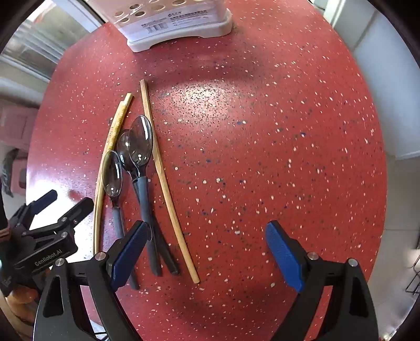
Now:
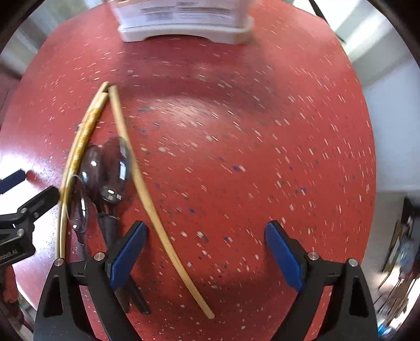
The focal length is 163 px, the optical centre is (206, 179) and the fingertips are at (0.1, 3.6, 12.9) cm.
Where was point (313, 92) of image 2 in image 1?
[297, 58]
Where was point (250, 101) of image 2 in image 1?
[241, 73]
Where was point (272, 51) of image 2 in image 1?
[254, 33]
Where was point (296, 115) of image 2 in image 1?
[283, 77]
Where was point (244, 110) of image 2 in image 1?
[238, 80]
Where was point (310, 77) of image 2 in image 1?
[292, 46]
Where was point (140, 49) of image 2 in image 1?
[149, 55]
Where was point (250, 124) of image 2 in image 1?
[244, 89]
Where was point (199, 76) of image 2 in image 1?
[199, 65]
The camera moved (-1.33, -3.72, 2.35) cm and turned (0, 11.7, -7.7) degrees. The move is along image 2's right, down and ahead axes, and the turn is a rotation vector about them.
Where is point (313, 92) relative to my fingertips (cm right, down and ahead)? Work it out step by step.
Match in image 1: (297, 58)
Lens distortion: too large to triangulate
Depth ≈ 11.3 cm
Right of the camera ≈ 10.2 cm
Down from the camera ≈ -8.3 cm
From the fingertips = (right, down, depth) - fingertips = (10.2, -8.3, 11.3) - (0.1, 3.6, 12.9) = (10.1, -11.9, -1.6) cm
Would the fingertips close on that exact spot? no
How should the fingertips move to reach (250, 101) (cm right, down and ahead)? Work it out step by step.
Match in image 1: (241, 73)
Lens distortion: too large to triangulate
Depth ≈ 11.0 cm
Right of the camera ≈ 3.3 cm
Down from the camera ≈ -6.0 cm
From the fingertips = (right, down, depth) - fingertips = (3.3, -6.0, 11.0) - (0.1, 3.6, 12.9) = (3.2, -9.6, -1.9) cm
Would the fingertips close on that exact spot? no
